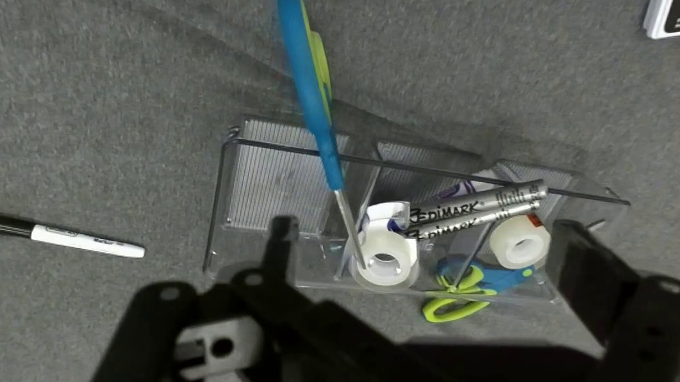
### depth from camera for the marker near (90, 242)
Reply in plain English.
Maybe 0.398 metres.

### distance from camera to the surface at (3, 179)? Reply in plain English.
I'd estimate 0.357 metres.

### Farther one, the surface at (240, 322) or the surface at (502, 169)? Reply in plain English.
I think the surface at (502, 169).

